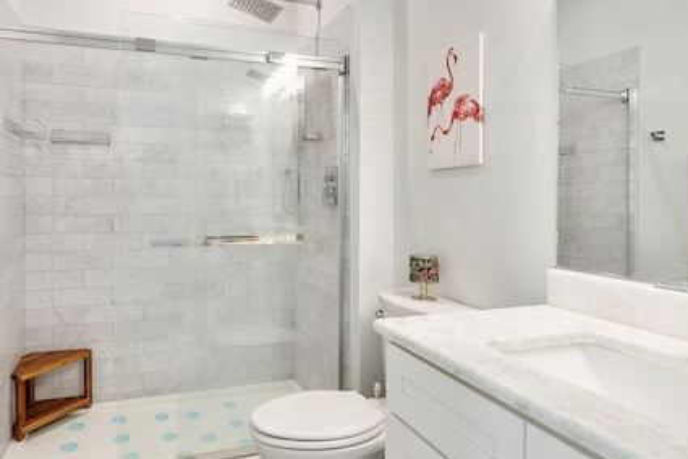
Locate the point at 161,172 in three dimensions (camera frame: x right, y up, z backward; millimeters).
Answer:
(-919, 289, -2154)

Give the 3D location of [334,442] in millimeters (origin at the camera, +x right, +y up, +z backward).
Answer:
(-43, -671, -1527)

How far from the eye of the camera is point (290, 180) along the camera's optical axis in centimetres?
231

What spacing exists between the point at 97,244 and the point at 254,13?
1.74 meters

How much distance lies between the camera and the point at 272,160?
2268 mm

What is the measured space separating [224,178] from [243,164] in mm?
122

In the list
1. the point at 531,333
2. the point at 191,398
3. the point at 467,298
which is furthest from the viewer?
the point at 191,398

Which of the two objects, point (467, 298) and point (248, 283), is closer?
point (467, 298)

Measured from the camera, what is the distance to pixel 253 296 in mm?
2317

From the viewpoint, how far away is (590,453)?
719 mm

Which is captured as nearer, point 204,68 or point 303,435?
point 303,435

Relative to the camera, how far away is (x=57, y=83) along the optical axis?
2320 millimetres

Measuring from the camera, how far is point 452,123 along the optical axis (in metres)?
1.84

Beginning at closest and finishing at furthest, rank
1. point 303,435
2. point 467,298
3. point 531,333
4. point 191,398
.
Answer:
1. point 531,333
2. point 303,435
3. point 467,298
4. point 191,398

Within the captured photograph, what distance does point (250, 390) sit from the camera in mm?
2310

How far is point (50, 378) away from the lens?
2.46m

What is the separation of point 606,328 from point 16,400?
2.53m

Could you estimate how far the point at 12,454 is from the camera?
2.05m

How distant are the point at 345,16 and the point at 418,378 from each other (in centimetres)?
185

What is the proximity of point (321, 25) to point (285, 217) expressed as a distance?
118 cm

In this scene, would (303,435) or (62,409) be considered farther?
(62,409)

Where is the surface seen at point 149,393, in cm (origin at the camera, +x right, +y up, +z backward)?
(-111, -93, -255)

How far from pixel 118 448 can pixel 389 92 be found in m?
2.15
